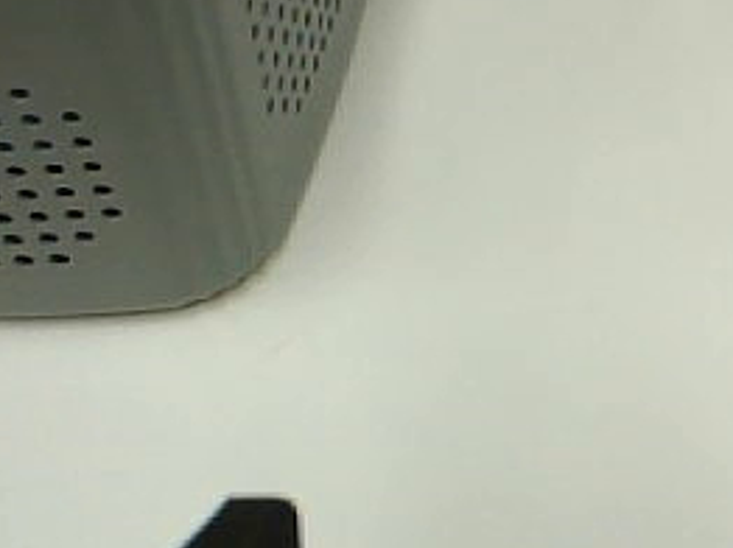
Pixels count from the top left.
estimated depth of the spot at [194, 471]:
41.5 centimetres
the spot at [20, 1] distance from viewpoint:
33.0 centimetres
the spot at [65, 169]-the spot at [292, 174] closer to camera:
the spot at [65, 169]
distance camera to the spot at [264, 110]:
41.5 centimetres
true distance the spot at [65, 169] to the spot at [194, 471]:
9.6 centimetres
